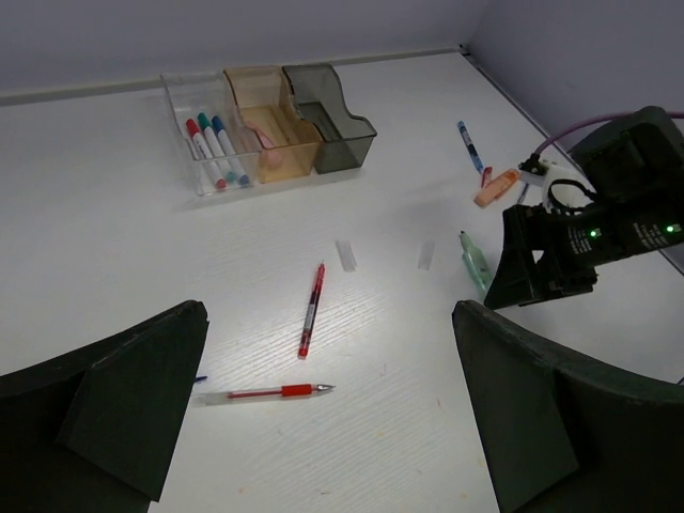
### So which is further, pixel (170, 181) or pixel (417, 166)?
Pixel (417, 166), by depth.

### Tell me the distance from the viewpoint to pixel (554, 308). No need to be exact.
I'd say 22 in.

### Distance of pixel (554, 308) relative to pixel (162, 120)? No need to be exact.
It comes to 23 in.

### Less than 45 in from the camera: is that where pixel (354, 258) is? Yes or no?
Yes.

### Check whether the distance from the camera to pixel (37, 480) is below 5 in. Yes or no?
Yes.

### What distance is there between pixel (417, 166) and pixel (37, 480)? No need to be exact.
About 25 in, straight-line.

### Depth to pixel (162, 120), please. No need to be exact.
Roughly 22 in.

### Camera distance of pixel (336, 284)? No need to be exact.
It's 19 in away.

